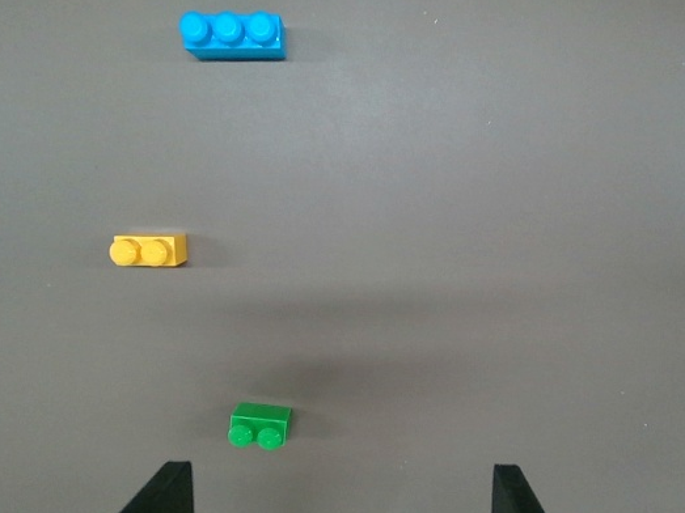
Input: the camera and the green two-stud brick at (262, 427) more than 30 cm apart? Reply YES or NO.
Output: YES
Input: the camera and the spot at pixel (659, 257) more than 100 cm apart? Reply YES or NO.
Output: NO
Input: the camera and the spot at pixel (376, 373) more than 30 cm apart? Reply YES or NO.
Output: YES
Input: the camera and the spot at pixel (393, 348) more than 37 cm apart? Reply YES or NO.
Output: YES
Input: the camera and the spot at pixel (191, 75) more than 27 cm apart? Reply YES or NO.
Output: YES
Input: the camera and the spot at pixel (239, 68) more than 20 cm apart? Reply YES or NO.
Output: YES
